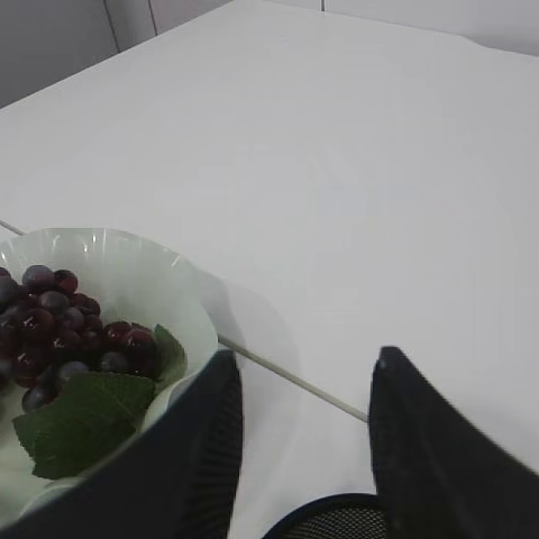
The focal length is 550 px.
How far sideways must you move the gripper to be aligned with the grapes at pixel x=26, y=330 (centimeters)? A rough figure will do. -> Around 15 cm left.
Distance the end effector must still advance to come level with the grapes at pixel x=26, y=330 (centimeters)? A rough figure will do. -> 17 cm forward.
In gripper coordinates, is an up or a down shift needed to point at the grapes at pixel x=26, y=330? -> Go down.
